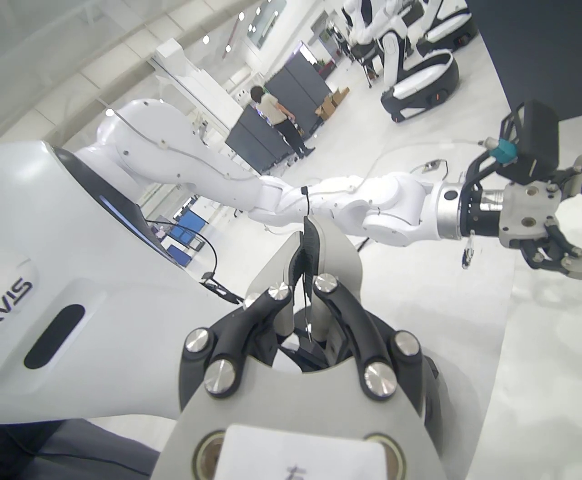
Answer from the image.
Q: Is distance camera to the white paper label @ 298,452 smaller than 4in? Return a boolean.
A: true
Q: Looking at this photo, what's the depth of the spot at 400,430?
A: 49mm
